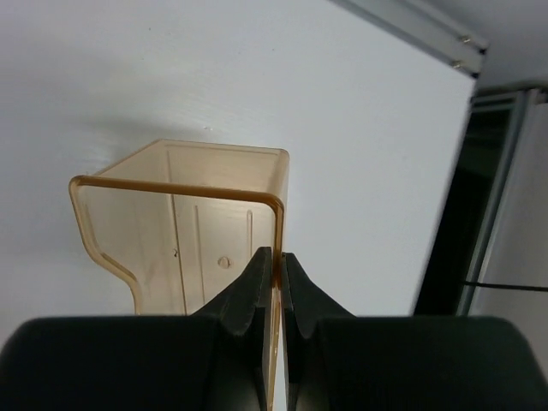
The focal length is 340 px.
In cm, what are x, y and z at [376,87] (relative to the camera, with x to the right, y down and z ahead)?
(9.4, -12.0, 32.9)

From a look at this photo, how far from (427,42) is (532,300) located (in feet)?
1.283

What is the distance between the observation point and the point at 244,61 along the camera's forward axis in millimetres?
277

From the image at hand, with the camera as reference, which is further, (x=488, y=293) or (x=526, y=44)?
(x=488, y=293)

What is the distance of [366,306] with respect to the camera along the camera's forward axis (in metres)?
0.372

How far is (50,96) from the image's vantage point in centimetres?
23.0

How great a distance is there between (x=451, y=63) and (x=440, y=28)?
3.8 centimetres

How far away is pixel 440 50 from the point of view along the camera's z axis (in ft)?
1.165

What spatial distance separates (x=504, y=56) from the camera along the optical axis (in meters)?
0.448

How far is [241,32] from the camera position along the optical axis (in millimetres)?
272

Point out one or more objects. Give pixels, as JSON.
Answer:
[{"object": "translucent tan tray", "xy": [184, 231]}]

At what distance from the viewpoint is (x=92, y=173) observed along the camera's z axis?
0.248 m

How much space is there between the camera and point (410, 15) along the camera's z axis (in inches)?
13.17

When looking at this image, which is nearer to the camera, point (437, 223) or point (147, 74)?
point (147, 74)

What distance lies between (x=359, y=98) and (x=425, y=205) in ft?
0.486

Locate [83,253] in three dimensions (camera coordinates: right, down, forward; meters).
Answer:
(-0.150, 0.033, 0.255)

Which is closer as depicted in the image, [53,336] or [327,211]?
[53,336]

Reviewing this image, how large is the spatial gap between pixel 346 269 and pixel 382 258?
4.6cm
